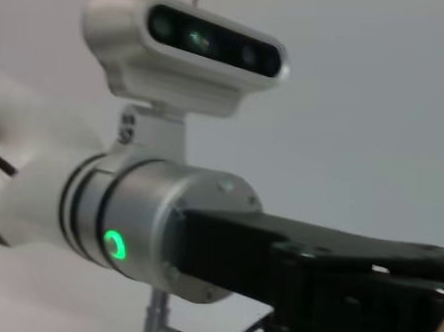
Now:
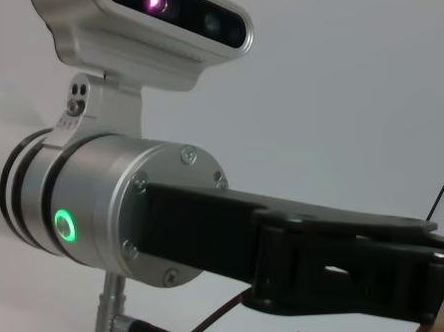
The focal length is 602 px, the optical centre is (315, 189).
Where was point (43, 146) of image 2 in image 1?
[97, 170]
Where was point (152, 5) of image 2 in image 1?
[193, 43]
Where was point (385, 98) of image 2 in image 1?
[423, 108]
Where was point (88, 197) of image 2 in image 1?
[135, 220]
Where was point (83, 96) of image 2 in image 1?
[132, 125]
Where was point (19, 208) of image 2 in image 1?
[75, 225]
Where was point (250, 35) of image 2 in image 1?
[286, 65]
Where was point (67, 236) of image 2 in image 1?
[115, 254]
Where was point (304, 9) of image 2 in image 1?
[342, 23]
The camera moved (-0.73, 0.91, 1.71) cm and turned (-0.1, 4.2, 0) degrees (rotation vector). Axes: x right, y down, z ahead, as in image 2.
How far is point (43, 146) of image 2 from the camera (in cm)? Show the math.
Match in image 1: (97, 170)
Lens distortion: small
Without the rotation = (97, 170) rotated by (0.1, -4.2, 0) degrees = (46, 168)
Disparity in y = 168 - 146 = 22 px
Pixels from centre = 168 - 189 = -21 px
Depth = (focal length * move down - pixels from centre * move ahead) / disparity = (602 * 0.91 - (-21) * 1.71) / 22 = (547.82 - (-35.91)) / 22 = 583.73 / 22 = 26.5 cm
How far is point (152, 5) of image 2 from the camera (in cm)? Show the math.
Match in image 1: (193, 43)
Lens distortion: small
Without the rotation = (193, 43) rotated by (0.1, -4.2, 0) degrees = (146, 39)
Disparity in y = 39 - 5 = 34 px
Pixels from centre = 39 - 189 = -150 px
Depth = (focal length * move down - pixels from centre * move ahead) / disparity = (602 * 0.91 - (-150) * 1.71) / 34 = (547.82 - (-256.5)) / 34 = 804.32 / 34 = 23.7 cm
